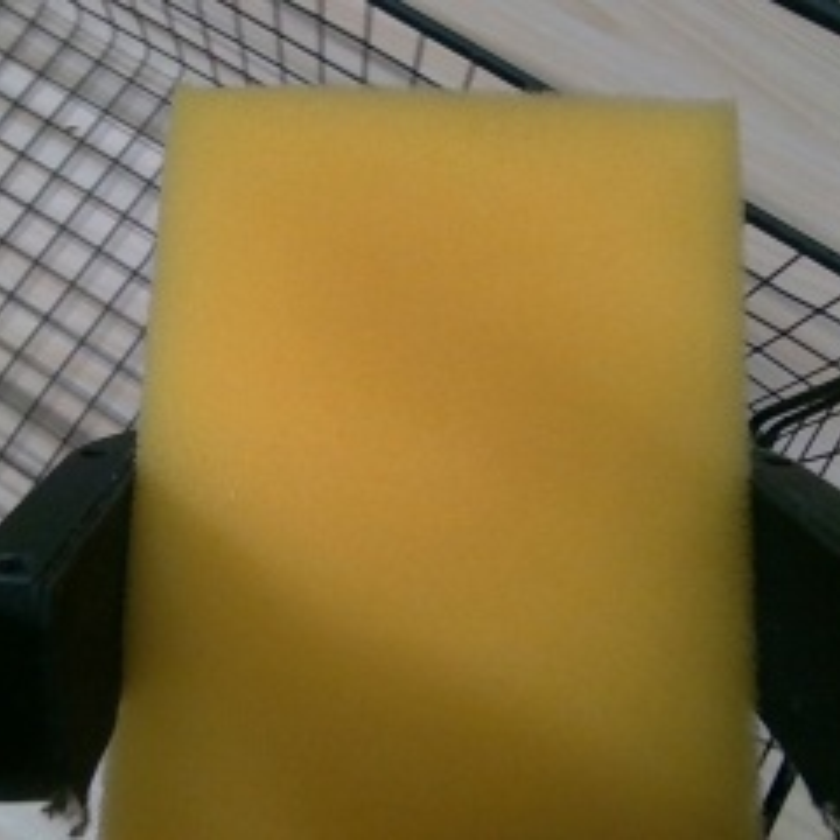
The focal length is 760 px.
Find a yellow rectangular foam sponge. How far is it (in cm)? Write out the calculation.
Position in the image: (435, 621)
Endpoints: (138, 465), (743, 465)
Apparent size = 743 - 138 = 605 px
True size ~ 6.0 cm
Distance from the camera = focal length * true size / apparent size = 760 * 6.0 / 605 = 7.5 cm
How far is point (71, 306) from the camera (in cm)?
22.2
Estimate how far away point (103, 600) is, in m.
0.069
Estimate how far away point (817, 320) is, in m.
0.224
